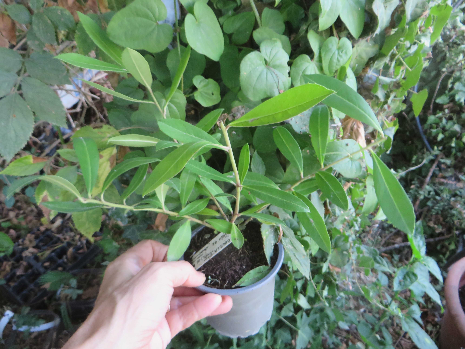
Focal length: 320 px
- I'd like to know the width of the white plastic label stake near (211, 249). (Unit: inches)
- 0.6 inches.
- Depth estimate for the white plastic label stake near (211, 249), please. (Unit: inches)
- 13.9 inches.
